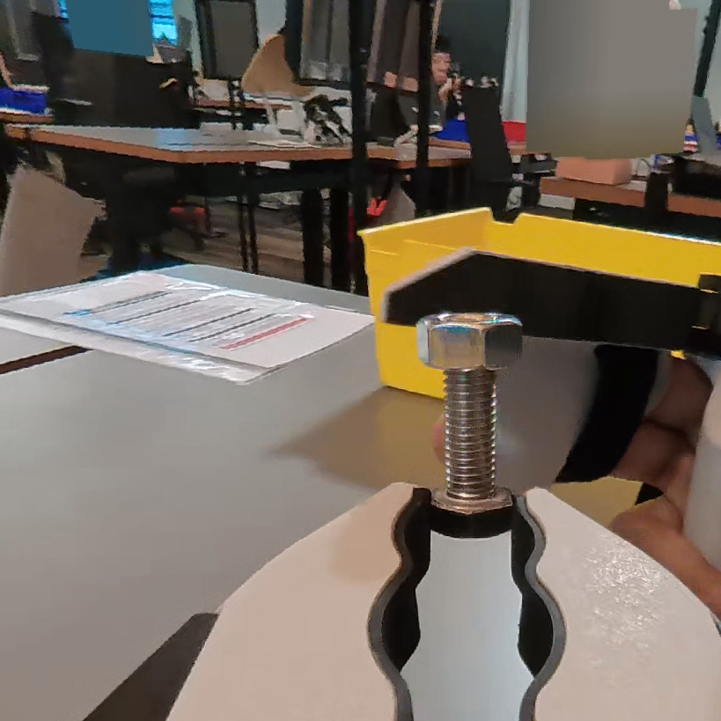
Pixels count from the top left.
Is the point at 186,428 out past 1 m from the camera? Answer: No
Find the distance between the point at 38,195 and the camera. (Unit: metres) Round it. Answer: It's about 2.74 m away.
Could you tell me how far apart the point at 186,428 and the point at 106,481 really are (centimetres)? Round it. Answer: ~7 cm
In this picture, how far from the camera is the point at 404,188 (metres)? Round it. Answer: 3.51 m from the camera.
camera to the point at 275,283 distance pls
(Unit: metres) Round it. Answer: 0.84 m from the camera.
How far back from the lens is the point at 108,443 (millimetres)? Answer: About 435 mm.
